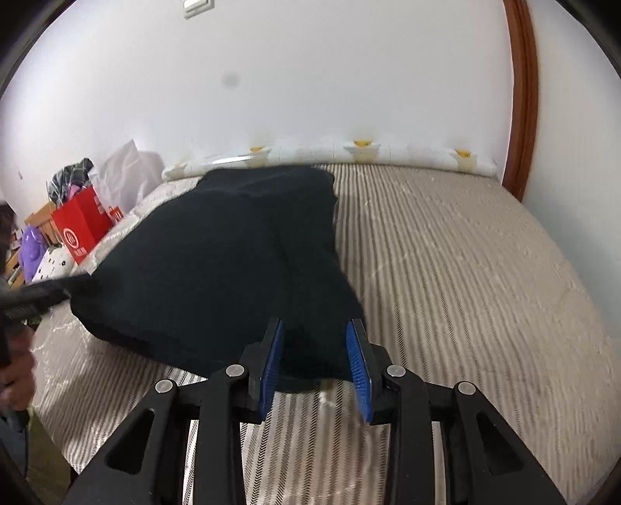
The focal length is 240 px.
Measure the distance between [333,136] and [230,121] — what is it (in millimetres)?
257

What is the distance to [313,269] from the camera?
0.176m

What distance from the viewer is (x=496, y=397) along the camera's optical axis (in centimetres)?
12.3

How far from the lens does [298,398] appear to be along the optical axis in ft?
0.492

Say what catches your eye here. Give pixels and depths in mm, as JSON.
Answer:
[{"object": "bedspread", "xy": [465, 272], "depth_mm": 227}]

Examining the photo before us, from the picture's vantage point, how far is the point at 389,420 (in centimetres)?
6.5

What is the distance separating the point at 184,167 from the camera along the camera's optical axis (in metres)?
0.526

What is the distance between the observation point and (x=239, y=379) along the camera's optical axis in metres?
0.072

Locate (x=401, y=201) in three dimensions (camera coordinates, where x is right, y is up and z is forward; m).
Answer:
(0.136, 0.096, 0.356)

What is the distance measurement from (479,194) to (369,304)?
0.350 m

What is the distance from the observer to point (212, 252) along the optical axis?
7.27 inches

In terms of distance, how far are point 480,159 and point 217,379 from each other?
0.626m

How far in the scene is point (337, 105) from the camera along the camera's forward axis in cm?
44.9

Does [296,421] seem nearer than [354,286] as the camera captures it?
Yes

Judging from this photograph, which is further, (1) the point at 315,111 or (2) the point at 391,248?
(1) the point at 315,111

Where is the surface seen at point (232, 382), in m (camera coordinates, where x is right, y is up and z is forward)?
(-0.028, -0.040, 0.070)

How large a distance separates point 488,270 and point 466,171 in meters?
0.346

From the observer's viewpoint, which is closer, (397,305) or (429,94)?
(397,305)
